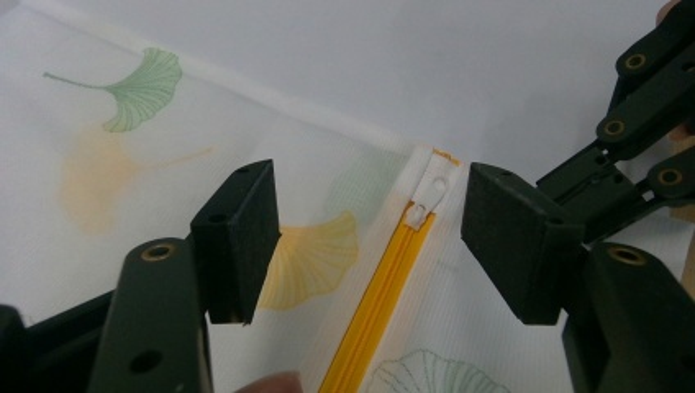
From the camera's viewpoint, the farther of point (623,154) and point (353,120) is point (353,120).
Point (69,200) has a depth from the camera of 13.8cm.
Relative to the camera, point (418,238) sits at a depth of 13.7cm.
